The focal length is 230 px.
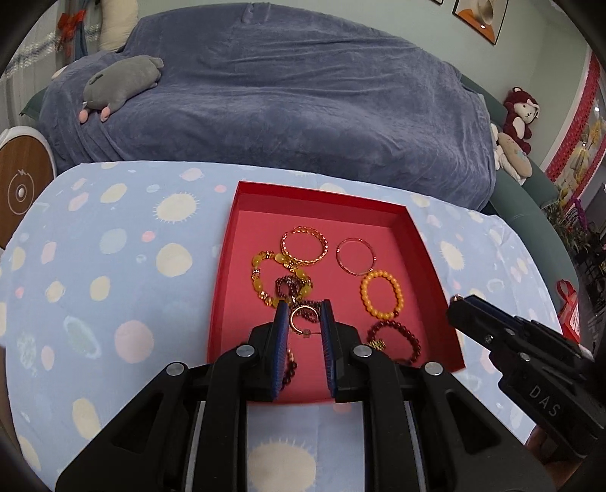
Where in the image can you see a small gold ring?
(303,307)

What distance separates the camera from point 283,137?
716mm

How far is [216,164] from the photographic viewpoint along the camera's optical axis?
373 millimetres

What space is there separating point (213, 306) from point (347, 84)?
1.115 m

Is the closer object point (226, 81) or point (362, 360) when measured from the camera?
point (362, 360)

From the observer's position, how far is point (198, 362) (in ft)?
0.589

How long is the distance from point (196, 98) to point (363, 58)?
844 millimetres

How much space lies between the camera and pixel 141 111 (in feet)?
1.953

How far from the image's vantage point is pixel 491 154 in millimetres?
944

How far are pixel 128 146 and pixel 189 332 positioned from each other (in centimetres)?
80.1

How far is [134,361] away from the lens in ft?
0.520

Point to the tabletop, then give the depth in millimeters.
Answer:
(113, 265), 213 millimeters

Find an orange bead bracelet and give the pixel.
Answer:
(381, 293)

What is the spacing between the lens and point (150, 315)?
0.635 ft

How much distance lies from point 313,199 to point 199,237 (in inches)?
6.07

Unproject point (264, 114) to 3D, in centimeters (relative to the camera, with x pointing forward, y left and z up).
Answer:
(69.2, 13.0, 44.4)

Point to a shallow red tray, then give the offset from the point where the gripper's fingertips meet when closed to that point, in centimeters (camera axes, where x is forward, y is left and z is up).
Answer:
(405, 265), offset (17.8, -14.4, 0.8)

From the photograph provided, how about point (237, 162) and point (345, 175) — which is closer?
point (237, 162)

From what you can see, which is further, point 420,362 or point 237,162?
point 237,162

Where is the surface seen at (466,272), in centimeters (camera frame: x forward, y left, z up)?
(33.2, -28.3, -4.6)

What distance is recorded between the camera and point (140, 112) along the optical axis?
0.592 m
